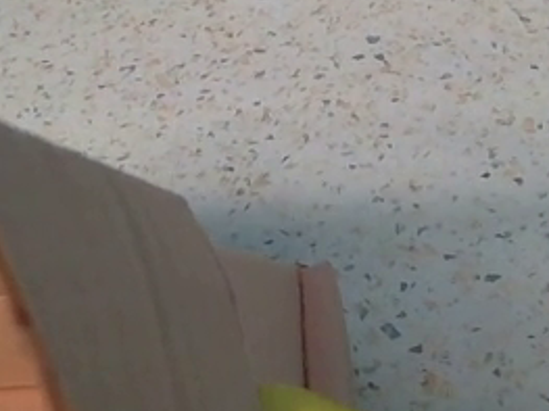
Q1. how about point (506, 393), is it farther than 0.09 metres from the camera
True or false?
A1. True

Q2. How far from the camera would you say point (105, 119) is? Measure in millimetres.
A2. That's 264 millimetres.

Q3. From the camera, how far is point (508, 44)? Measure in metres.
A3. The camera is 0.251 metres from point (508, 44).

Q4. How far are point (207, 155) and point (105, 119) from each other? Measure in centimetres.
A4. It comes to 4.1 centimetres.

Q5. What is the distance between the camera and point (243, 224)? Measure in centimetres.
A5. Maybe 22.7 centimetres.

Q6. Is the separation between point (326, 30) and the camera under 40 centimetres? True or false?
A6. True

